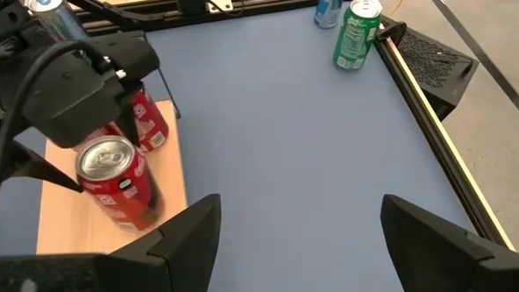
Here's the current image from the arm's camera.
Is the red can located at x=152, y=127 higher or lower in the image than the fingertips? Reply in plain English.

In the image, the red can located at x=152, y=127 appears higher than the fingertips.

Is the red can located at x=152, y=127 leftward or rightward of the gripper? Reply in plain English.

Left for the red can located at x=152, y=127.

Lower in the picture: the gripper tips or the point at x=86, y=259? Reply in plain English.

In the picture, the point at x=86, y=259 appears lower than the gripper tips.

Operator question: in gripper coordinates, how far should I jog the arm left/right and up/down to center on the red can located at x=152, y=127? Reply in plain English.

It's 186 mm left and 41 mm down.

